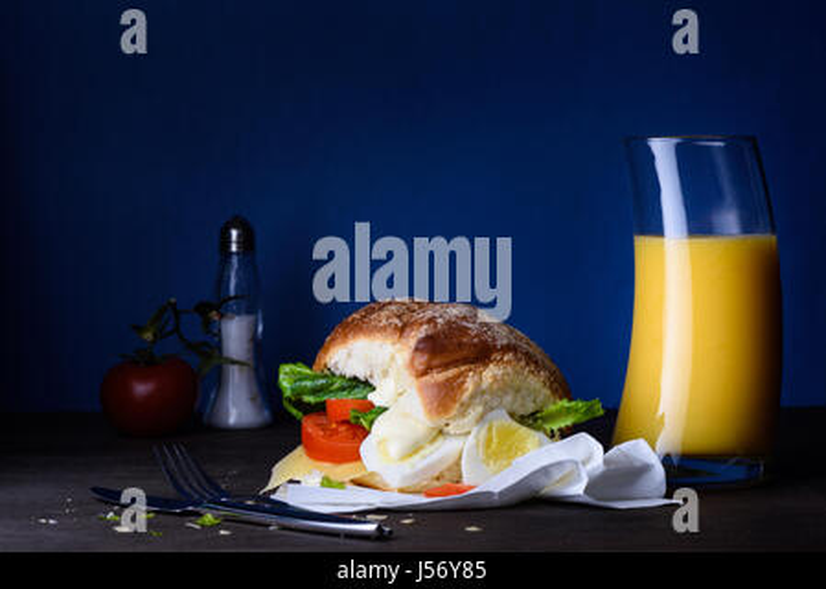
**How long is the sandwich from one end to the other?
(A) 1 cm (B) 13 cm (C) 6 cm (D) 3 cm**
(B) 13 cm

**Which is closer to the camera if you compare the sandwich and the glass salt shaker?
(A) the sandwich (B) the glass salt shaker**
(A) the sandwich

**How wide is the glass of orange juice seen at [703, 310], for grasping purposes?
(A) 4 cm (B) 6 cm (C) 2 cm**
(B) 6 cm

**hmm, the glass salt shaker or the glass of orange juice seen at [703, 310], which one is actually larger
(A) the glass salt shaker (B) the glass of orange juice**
(B) the glass of orange juice

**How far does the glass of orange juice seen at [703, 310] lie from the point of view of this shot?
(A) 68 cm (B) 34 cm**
(A) 68 cm

